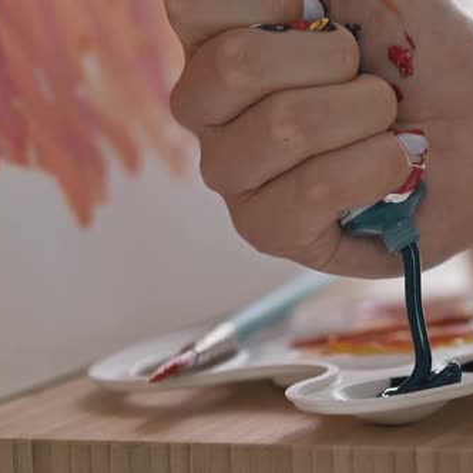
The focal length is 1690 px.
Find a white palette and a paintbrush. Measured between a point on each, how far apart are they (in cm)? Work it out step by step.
White palette: pixel (375, 372), depth ~ 59.7 cm
Paintbrush: pixel (240, 326), depth ~ 69.5 cm
Offset in the image plane ~ 5.9 cm
Depth offset = 69.5 - 59.7 = 9.8 cm
Straight-line distance = sqrt(offset in the image plane**2 + depth offset**2) = sqrt(5.9**2 + 9.8**2) = 11.4 cm
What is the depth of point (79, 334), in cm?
67.7
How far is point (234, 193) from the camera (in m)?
0.576
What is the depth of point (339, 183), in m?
0.557
